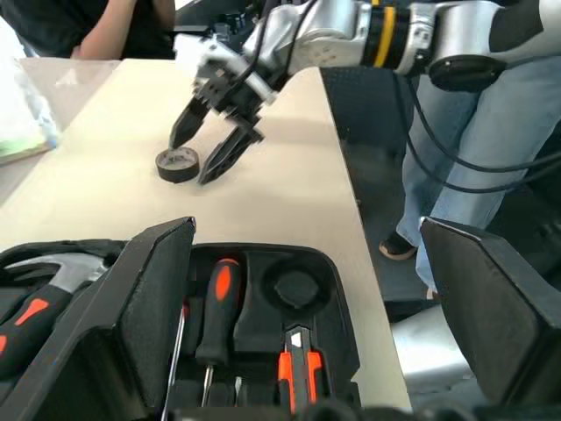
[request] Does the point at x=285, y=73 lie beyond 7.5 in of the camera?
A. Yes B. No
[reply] A
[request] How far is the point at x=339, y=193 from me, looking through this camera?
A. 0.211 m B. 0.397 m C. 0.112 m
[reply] B
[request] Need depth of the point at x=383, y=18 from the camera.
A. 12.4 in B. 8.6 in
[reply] A
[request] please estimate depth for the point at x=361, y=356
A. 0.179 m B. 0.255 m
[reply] B
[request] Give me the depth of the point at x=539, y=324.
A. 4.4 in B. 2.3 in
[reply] B
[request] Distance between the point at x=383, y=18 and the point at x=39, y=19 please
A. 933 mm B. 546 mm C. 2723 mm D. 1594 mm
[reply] A
